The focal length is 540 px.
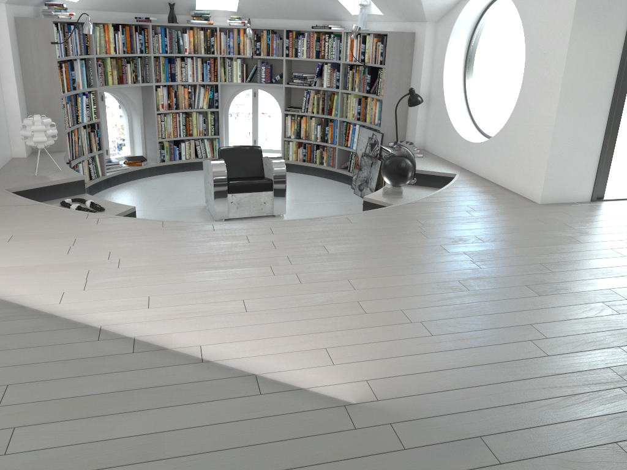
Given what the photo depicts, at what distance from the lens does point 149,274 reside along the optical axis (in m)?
3.07

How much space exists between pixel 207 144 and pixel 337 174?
1.99m

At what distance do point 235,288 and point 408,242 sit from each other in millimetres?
1314

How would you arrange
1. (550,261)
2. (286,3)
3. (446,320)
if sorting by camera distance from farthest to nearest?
1. (286,3)
2. (550,261)
3. (446,320)

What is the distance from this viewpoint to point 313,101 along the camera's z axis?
25.4 feet

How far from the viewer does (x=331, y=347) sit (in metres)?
2.43

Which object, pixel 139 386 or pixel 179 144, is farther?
pixel 179 144

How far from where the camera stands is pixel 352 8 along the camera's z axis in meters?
7.22

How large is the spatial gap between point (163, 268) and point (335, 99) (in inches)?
195

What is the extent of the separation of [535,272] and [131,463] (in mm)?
2518

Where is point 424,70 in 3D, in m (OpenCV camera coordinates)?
(1.30, -1.74, 6.37)

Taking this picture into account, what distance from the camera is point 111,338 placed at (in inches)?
95.6

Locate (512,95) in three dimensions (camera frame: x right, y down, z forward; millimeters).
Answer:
(7947, -4945, 21709)

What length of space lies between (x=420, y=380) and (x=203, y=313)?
3.61 feet

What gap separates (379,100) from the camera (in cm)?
693

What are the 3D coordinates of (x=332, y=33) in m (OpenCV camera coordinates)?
(0.26, -2.56, 7.50)

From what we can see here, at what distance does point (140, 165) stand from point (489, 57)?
27069mm

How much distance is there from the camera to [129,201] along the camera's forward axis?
6.55 meters

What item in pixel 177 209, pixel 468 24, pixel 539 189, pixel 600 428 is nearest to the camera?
pixel 600 428

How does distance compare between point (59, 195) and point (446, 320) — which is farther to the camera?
point (59, 195)

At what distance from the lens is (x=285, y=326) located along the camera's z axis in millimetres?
2583

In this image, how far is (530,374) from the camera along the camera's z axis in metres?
2.28
